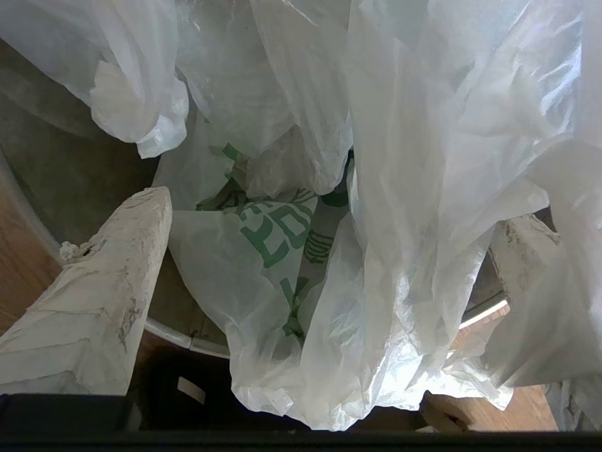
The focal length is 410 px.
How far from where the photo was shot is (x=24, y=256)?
0.498m

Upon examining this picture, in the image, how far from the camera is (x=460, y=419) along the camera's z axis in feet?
2.414

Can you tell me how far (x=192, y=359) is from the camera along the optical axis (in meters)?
0.604

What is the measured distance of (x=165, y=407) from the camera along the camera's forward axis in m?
0.507

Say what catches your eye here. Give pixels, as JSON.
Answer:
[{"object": "trash bag", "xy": [424, 188]}]

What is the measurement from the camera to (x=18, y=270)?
0.508 m

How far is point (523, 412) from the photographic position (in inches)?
28.27

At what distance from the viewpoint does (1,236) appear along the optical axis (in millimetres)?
480
